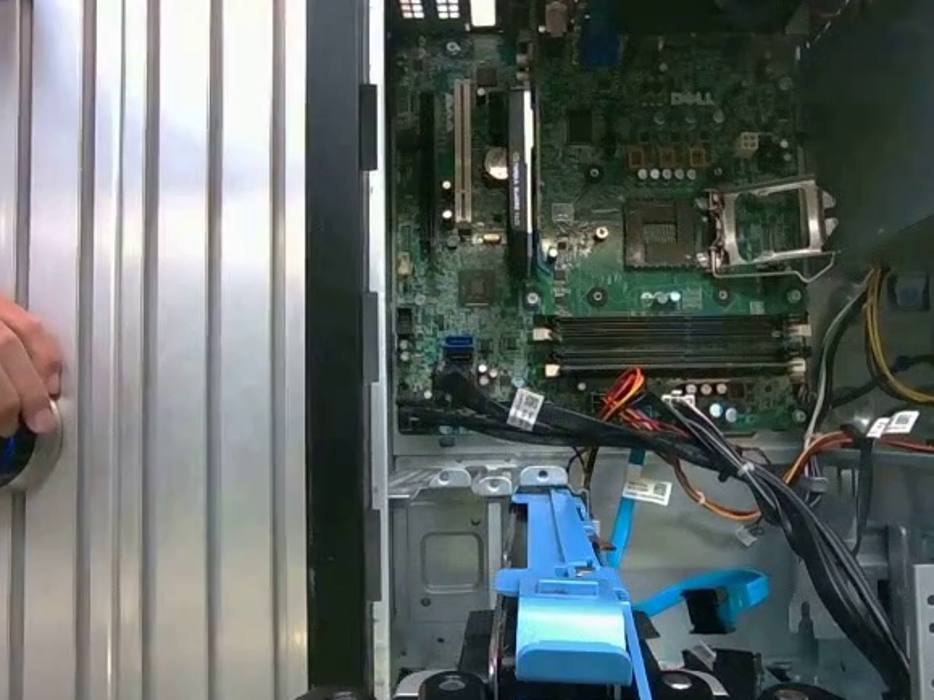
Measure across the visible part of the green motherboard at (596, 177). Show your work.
Actual size ~ 20.4 cm
Endpoints: (595, 52), (600, 393)
Apparent size = sqrt((600 - 595)**2 + (393 - 52)**2) = 341 px
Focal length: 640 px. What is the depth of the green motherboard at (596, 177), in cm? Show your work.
Distance from the camera = focal length * actual size / apparent size = 640 * 20.4 / 341 = 38.3 cm
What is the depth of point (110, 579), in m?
0.390
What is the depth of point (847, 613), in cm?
26.7
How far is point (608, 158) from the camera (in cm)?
38.3
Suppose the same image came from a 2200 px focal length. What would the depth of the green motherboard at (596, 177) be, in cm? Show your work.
Distance from the camera = focal length * actual size / apparent size = 2200 * 20.4 / 341 = 131.6 cm
